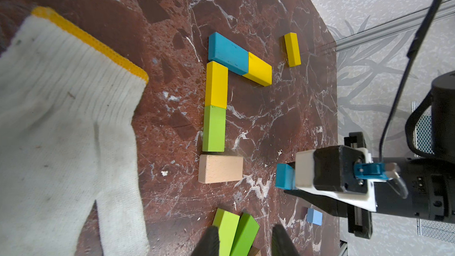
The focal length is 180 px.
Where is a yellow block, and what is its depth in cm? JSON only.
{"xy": [216, 94], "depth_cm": 20.9}
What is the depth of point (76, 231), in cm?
12.2
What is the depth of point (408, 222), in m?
0.568
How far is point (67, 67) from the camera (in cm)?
11.9
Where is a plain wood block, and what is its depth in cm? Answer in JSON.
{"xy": [219, 168], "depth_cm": 20.6}
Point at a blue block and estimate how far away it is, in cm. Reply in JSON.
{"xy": [226, 52], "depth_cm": 22.1}
